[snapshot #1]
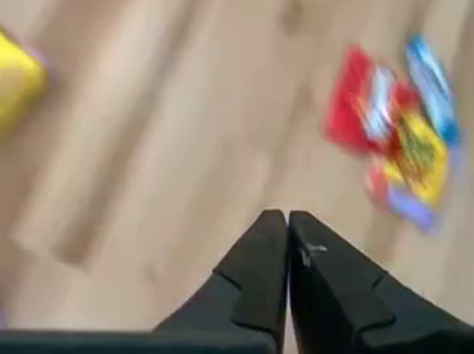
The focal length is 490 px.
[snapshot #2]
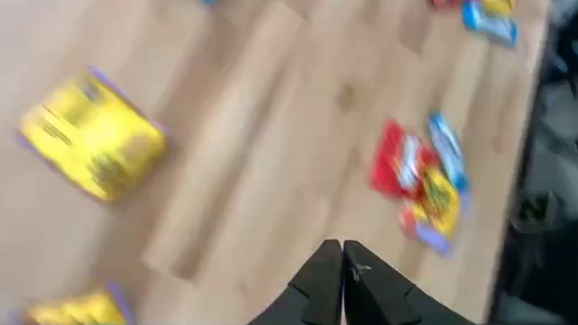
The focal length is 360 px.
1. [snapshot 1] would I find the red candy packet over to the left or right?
Right
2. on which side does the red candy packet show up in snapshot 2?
Right
